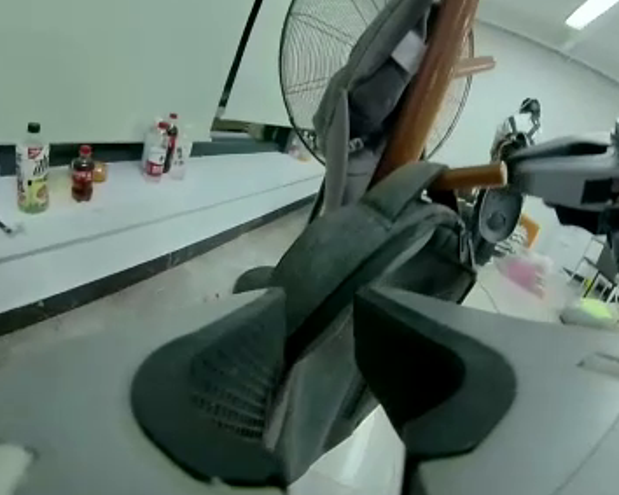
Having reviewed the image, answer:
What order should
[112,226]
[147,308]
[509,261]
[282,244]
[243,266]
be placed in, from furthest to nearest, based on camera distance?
[509,261]
[282,244]
[243,266]
[147,308]
[112,226]

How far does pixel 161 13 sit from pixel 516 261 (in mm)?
3211

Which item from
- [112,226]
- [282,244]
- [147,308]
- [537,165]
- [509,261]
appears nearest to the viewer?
[537,165]

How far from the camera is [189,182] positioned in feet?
3.31

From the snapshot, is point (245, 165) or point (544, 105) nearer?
point (245, 165)

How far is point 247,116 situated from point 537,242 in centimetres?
355.9

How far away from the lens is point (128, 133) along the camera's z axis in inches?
30.26

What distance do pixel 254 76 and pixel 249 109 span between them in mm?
178

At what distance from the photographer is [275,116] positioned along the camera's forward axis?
1415 mm

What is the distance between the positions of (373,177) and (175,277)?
1074mm

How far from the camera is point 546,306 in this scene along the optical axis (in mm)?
1996

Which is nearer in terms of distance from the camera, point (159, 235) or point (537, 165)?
point (537, 165)

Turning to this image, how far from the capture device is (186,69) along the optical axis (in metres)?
0.79

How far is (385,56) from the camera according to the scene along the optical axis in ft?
0.62

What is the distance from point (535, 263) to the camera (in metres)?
2.37

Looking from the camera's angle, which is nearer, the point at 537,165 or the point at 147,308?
the point at 537,165

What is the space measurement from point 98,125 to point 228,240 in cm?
84.9

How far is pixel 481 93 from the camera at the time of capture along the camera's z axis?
255.6 cm

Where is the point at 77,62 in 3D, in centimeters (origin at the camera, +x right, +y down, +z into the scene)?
(-67.8, -46.3, 47.8)

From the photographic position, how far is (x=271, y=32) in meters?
0.98

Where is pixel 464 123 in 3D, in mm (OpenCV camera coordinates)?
(1988, -1459, 2765)

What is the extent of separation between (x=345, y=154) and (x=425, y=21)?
0.490 ft

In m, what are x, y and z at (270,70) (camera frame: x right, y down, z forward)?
(-0.215, -0.897, 1.142)
